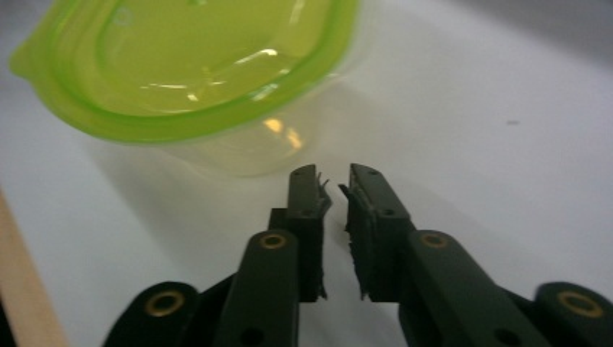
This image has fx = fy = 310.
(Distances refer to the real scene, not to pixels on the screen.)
The direct distance between the spot at (29, 145) and the spot at (405, 185) works out to 0.194 m.
The front-to-back separation from the spot at (357, 326) back to the spot at (29, 145) is 0.060 m.
Of the spot at (356, 166) and the spot at (52, 330), the camera is closer to the spot at (356, 166).
Looking through the camera, the spot at (592, 169) is about 0.114 m away.
In this image, the depth of the spot at (405, 185) is roughly 0.123 m.
Taking depth into account, the spot at (357, 326) and the spot at (356, 166) are 0.054 m apart.
The camera depth at the spot at (415, 166) is 0.126 m.
